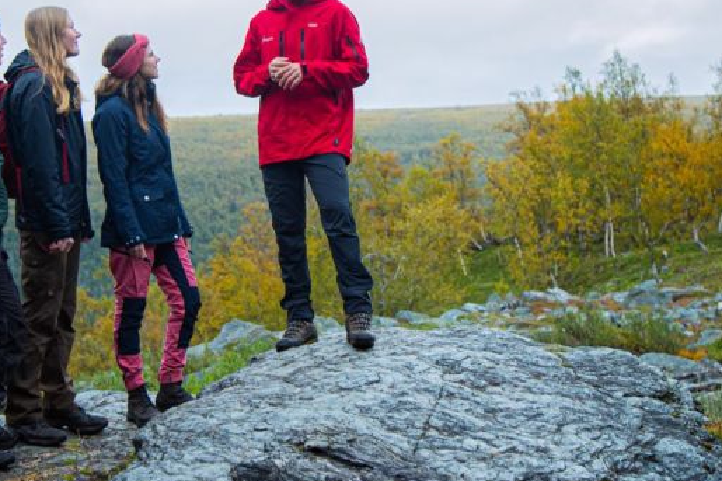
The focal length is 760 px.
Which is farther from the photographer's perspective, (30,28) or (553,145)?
(553,145)

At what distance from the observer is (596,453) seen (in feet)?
17.1

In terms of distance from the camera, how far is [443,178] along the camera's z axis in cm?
6324

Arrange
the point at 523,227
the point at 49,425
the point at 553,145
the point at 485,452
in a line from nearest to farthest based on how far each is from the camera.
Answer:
the point at 485,452, the point at 49,425, the point at 523,227, the point at 553,145

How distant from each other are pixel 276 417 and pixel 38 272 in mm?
2084

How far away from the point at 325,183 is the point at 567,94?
51333 millimetres

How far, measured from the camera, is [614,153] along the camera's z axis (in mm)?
38344

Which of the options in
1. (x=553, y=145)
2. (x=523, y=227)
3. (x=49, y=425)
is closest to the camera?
(x=49, y=425)

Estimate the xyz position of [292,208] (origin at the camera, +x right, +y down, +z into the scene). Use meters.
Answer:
(-0.57, -0.27, 6.14)

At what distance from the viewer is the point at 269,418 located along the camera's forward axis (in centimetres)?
524

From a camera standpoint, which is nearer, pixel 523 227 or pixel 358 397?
pixel 358 397

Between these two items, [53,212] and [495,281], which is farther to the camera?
[495,281]

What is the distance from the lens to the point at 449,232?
31907 millimetres

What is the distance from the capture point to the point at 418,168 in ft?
155

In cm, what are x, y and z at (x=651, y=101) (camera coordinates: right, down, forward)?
(2158, -1049, 5764)

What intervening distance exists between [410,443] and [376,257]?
74.3 ft

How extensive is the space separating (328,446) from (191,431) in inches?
52.9

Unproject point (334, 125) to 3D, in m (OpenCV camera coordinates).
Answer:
(-0.22, -0.91, 5.93)

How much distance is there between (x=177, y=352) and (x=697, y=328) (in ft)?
43.4

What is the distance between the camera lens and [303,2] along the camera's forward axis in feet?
20.2

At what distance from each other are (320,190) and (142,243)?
4.75ft

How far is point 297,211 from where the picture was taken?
6.20 m

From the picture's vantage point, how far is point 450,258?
3228 cm
